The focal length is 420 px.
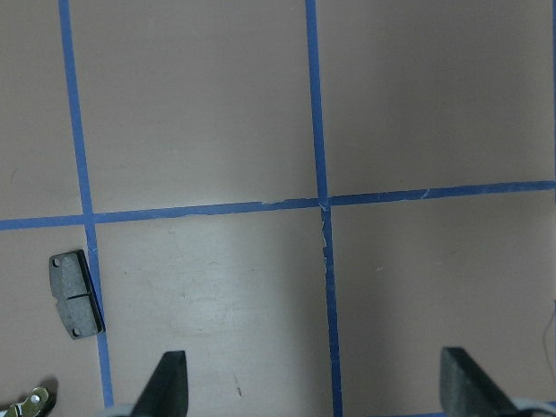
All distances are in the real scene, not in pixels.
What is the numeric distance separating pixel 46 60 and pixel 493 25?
1.380ft

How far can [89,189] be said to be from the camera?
1.370 ft

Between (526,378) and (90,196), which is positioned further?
(526,378)

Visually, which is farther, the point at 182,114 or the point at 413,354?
the point at 413,354

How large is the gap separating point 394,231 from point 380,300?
75 mm

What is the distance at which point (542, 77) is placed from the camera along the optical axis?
0.39 m

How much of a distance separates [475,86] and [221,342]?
1.182ft

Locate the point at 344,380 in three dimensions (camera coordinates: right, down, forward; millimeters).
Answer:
(72, 186, 452)

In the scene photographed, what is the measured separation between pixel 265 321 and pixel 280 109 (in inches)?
8.56

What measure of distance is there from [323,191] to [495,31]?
21.8 cm

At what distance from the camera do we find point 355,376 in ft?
1.48

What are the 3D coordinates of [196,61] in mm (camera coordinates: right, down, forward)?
(-77, -139, 398)

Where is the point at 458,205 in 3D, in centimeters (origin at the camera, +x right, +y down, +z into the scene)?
(18.1, -0.3, 41.7)

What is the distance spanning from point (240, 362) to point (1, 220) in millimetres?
284

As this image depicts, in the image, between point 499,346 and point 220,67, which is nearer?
point 220,67

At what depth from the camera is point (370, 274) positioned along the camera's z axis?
431 millimetres

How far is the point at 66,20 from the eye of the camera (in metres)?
0.39

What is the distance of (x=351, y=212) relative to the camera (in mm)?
420

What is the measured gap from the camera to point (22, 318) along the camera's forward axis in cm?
43.9

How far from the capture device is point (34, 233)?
42.4cm

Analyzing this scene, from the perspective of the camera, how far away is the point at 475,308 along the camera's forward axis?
1.436ft
